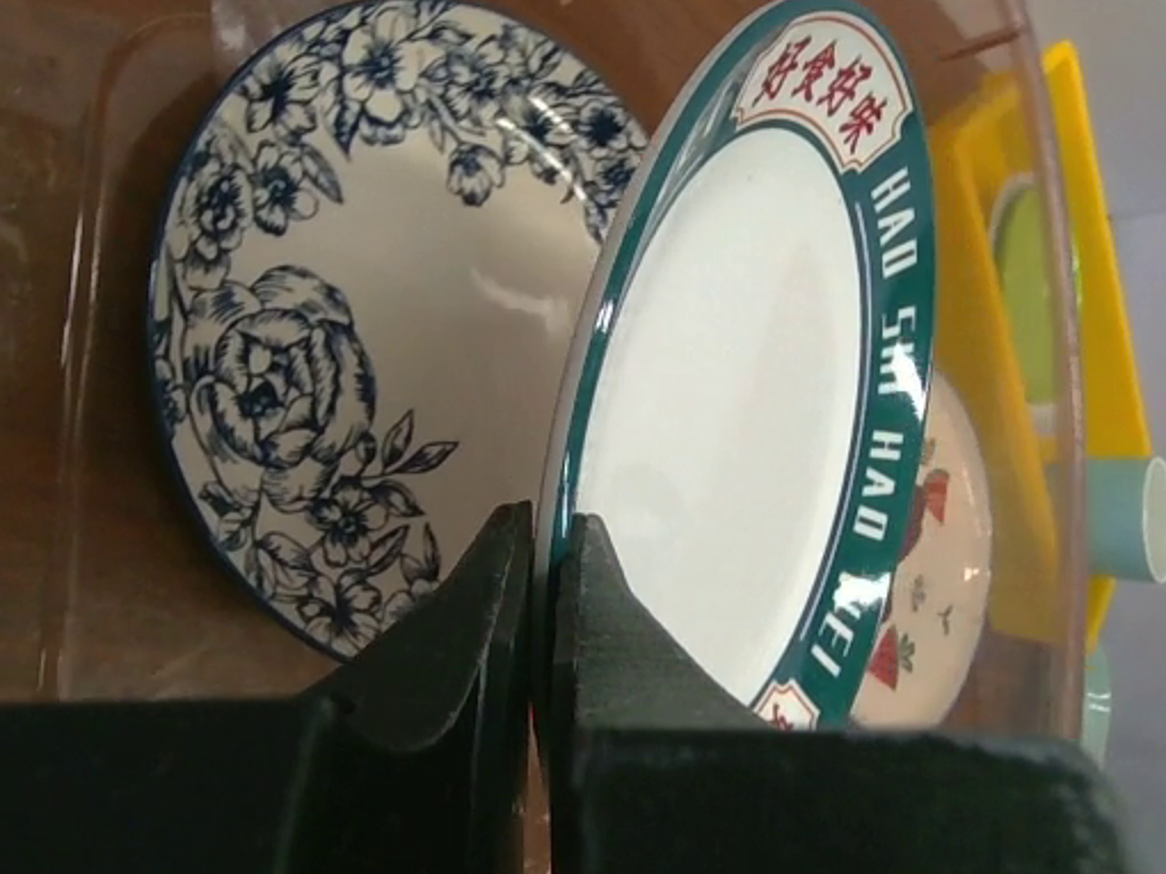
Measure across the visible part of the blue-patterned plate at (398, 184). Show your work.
True span ~ 18.9 cm
Opposite edges: (270, 605), (458, 3)
Span in the image = sqrt((458 - 270)**2 + (605 - 3)**2) = 631 px
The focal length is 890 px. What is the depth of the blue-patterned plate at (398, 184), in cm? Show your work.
Distance from the camera = focal length * true span / span in the image = 890 * 18.9 / 631 = 26.7 cm
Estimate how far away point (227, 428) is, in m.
0.236
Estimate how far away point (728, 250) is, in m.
0.203
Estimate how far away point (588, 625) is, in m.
0.094
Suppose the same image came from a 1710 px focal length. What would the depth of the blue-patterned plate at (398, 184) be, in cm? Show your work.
Distance from the camera = focal length * true span / span in the image = 1710 * 18.9 / 631 = 51.2 cm
